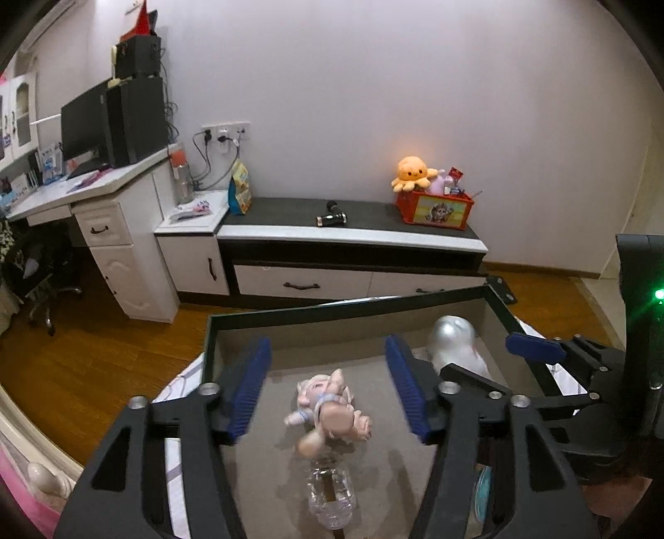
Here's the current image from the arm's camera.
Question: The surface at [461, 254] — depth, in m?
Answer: 1.027 metres.

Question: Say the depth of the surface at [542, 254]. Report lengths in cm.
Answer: 146.2 centimetres.

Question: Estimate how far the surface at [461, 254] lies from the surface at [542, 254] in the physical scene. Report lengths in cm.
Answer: 116.7 centimetres.

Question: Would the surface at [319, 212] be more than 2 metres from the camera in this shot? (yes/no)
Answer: No.

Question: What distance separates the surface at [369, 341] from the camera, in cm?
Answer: 23.6 centimetres.

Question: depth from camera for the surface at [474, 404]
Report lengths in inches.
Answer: 2.5 inches.

